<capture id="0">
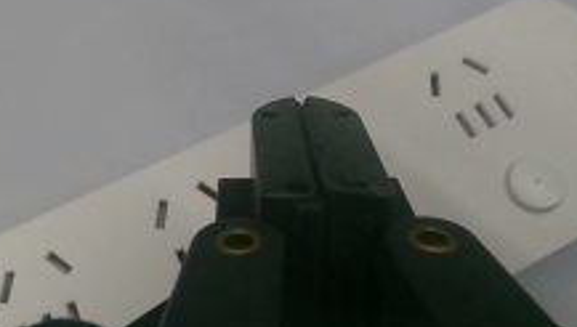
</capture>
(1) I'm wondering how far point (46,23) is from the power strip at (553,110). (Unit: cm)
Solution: 17.3
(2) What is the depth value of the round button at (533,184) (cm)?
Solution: 15.8
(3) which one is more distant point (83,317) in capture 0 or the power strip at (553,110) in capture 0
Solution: power strip at (553,110) in capture 0
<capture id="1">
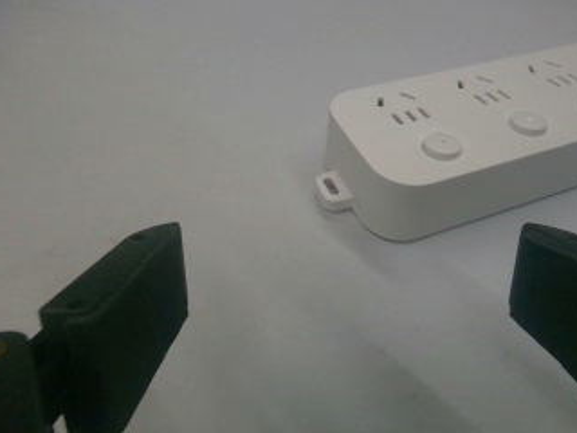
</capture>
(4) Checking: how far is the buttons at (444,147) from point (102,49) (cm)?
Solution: 25.1
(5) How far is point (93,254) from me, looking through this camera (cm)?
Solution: 15.7
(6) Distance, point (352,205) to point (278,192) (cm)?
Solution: 3.5
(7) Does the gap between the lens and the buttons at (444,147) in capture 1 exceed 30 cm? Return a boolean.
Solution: false
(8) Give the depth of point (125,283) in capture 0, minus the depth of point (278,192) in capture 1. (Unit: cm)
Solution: -3.5
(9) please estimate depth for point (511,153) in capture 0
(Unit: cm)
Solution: 16.2
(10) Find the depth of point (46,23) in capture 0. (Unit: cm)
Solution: 20.6
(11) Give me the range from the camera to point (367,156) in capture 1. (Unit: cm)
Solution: 14.4
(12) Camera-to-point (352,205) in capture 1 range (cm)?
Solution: 16.3
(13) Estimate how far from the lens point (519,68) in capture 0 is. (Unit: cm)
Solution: 17.1
